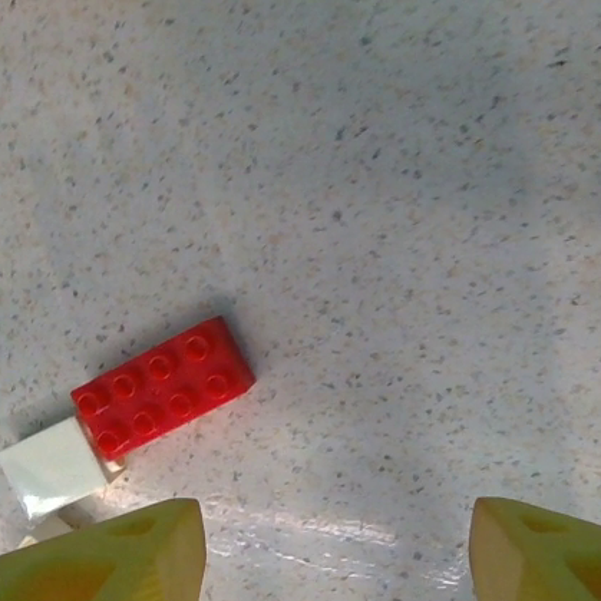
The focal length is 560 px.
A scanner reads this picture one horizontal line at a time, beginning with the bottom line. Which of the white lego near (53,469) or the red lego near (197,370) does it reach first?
The white lego.
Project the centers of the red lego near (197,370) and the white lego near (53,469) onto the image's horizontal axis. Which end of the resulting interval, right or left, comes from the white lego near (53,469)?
Left.
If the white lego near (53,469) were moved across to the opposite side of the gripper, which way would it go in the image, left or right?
Right.
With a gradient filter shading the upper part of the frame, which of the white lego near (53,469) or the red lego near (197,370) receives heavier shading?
The red lego.
